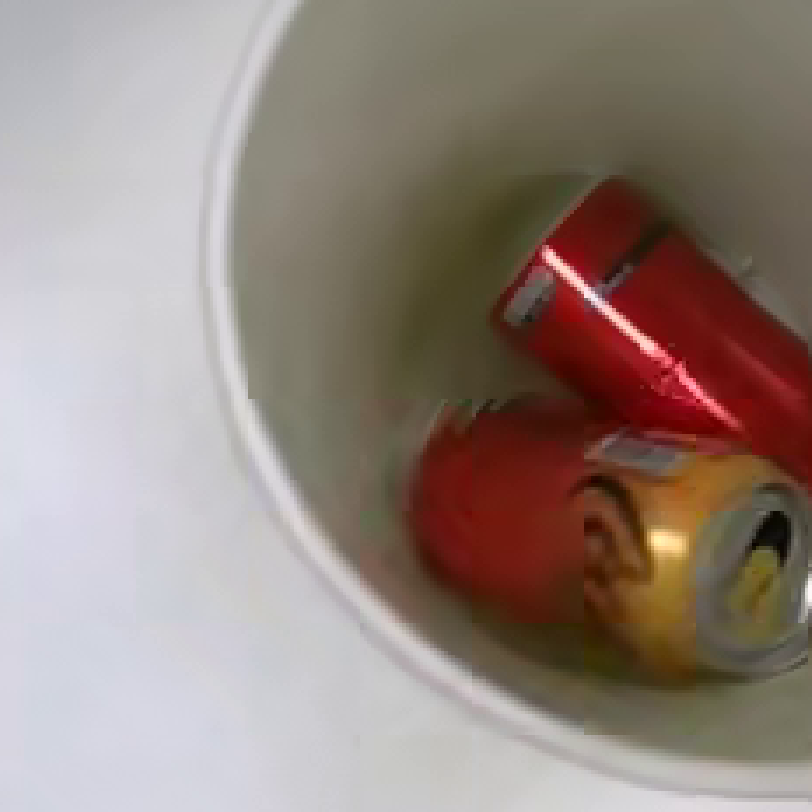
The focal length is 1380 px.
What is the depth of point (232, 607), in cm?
48.6
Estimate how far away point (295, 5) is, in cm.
27.9
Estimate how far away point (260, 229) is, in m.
0.291
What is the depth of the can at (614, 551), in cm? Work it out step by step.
Physical span ≈ 5.4 cm
Edge pixels: (591, 623), (653, 437)
Span in the image = sqrt((653 - 591)^2 + (623 - 437)^2) = 196 px
Depth = focal length * physical span / span in the image = 1380 * 5.4 / 196 = 38.0 cm
